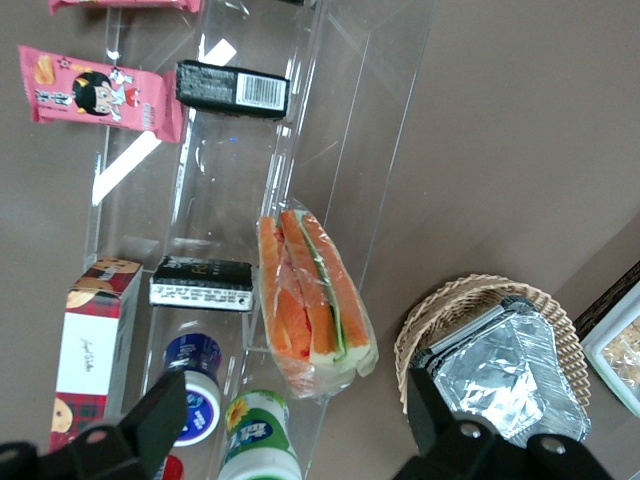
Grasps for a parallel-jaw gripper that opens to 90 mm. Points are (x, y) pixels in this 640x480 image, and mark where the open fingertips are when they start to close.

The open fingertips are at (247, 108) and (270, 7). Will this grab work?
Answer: No

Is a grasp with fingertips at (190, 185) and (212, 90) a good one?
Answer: No

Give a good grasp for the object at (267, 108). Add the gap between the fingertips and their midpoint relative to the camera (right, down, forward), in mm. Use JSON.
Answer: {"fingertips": [[232, 131], [239, 56]], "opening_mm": 53, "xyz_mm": [-65, -108, 284]}

